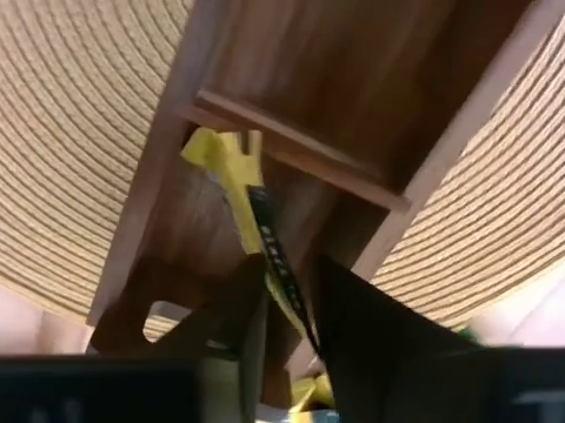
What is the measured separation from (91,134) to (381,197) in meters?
0.113

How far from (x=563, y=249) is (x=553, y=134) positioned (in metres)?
0.058

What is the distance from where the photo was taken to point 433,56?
0.137 metres

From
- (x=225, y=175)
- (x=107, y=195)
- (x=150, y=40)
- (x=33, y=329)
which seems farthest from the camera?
(x=33, y=329)

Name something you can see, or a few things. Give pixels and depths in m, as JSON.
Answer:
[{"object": "yellow sachet", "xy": [253, 226], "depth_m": 0.099}]

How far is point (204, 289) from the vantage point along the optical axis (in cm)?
15.2

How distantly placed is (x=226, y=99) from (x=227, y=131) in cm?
3.2

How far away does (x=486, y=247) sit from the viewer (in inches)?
7.14

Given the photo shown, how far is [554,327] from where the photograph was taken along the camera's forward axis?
208 mm

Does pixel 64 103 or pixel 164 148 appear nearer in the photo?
pixel 164 148

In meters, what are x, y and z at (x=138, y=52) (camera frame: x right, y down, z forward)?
(-0.052, -0.057, 0.134)

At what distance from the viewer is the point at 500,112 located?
154 millimetres

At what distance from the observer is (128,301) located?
12.6 centimetres

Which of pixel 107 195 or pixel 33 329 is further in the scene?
pixel 33 329

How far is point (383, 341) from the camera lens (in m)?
0.064

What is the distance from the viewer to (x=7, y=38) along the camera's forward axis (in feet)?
0.422

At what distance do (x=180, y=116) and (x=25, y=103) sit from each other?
77mm

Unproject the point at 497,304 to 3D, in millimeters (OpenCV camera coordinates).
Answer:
(107, 47, 197)
